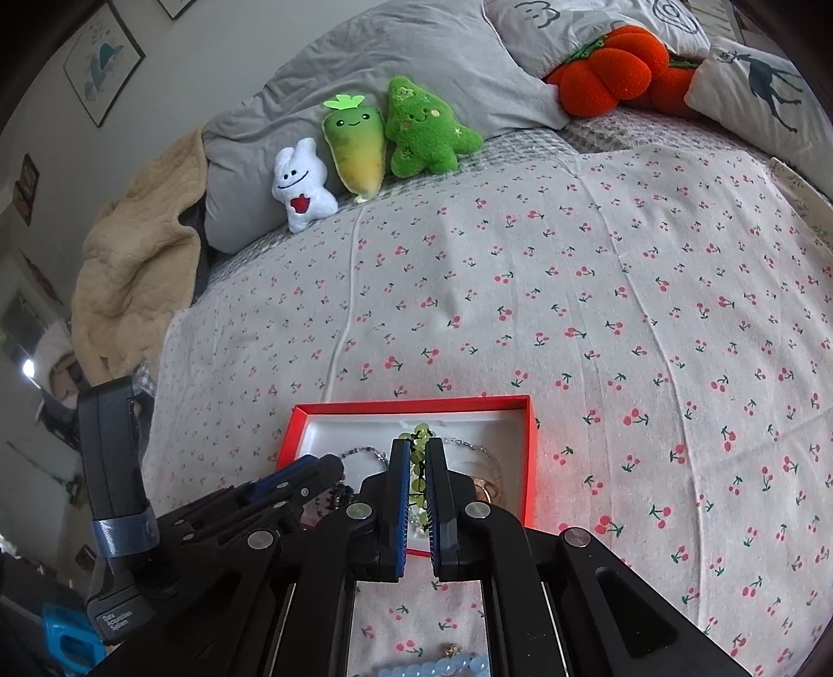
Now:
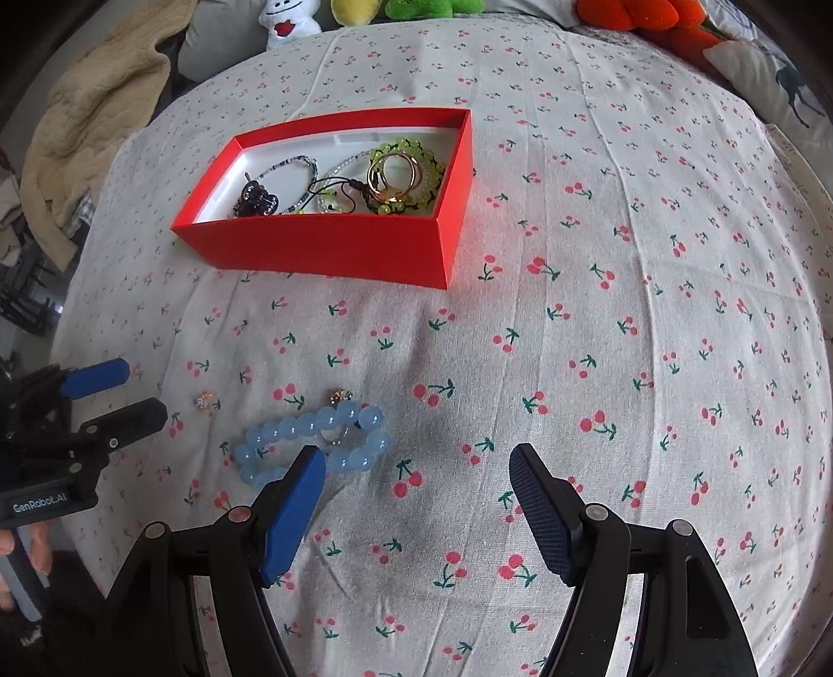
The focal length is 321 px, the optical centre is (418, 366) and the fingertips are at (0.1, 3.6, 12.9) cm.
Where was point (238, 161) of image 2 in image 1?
[309, 427]
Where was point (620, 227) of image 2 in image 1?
[676, 448]
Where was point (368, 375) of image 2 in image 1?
[473, 633]
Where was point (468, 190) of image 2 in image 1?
[536, 449]
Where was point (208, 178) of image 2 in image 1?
[287, 445]
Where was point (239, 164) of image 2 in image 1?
[309, 434]
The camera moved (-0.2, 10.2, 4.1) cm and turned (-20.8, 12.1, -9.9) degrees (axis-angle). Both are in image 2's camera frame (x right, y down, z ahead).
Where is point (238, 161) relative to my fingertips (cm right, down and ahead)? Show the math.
In image 1: (309, 427)
Lens distortion: too large to triangulate
Estimated depth ~ 17.7 cm
Right of the camera ~ -13.5 cm
Down from the camera ~ -15.4 cm
Offset = (right, down, depth) - fingertips = (-13.5, -15.4, 17.7) - (0.1, 3.6, 12.9) = (-13.6, -19.0, 4.8) cm
Between the fingers? no
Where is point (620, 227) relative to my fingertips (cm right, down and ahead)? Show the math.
In image 1: (676, 448)
Lens distortion: too large to triangulate
Estimated depth ~ 15.9 cm
Right of the camera ~ 12.8 cm
Down from the camera ~ -8.7 cm
Offset = (right, down, depth) - fingertips = (12.8, -8.7, 15.9) - (0.1, 3.6, 12.9) = (12.7, -12.3, 3.0) cm
Between the fingers? no
